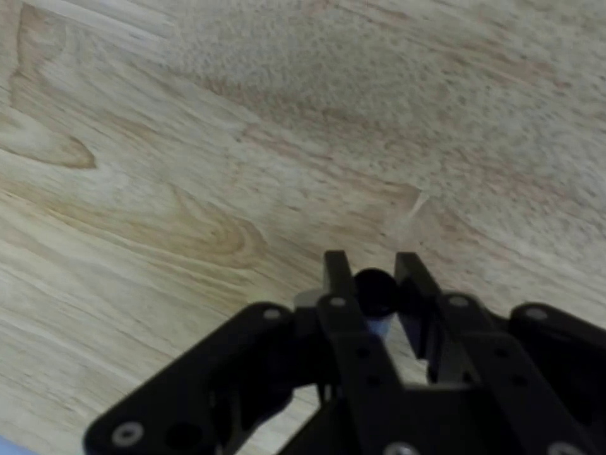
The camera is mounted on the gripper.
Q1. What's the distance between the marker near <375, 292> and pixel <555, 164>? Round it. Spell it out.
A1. Nine centimetres

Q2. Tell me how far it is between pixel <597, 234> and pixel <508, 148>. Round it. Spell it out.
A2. Five centimetres

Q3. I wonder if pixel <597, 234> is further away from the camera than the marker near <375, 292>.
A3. Yes

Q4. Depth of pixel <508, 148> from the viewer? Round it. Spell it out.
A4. Nineteen centimetres

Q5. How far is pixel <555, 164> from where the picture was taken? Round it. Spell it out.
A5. Eighteen centimetres

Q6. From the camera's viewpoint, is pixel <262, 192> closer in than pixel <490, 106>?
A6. No

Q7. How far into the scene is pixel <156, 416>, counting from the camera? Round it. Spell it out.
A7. Eight centimetres

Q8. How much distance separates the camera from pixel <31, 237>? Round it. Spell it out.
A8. Twenty-six centimetres

